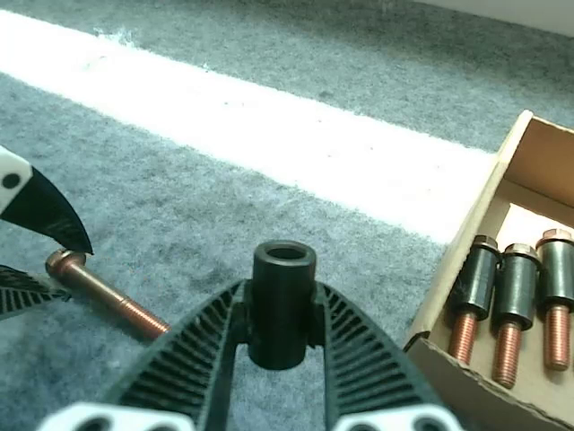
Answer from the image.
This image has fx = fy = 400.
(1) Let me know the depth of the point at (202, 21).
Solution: 0.366 m.
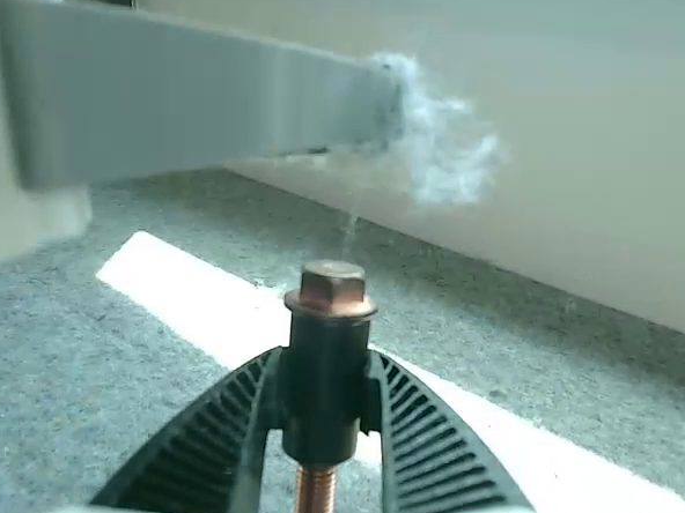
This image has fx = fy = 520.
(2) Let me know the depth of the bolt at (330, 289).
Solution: 0.111 m.
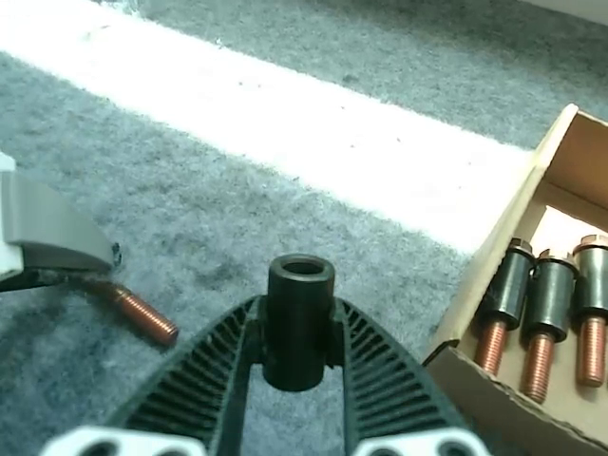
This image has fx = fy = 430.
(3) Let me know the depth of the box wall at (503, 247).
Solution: 0.166 m.
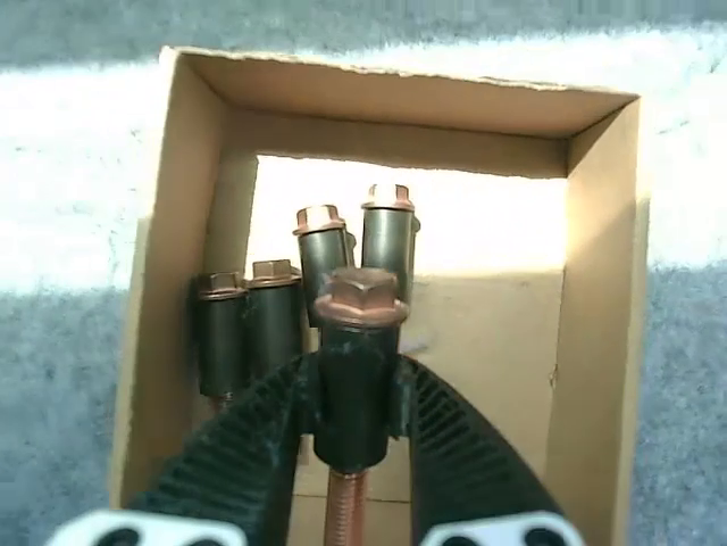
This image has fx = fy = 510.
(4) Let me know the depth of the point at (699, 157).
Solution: 0.211 m.
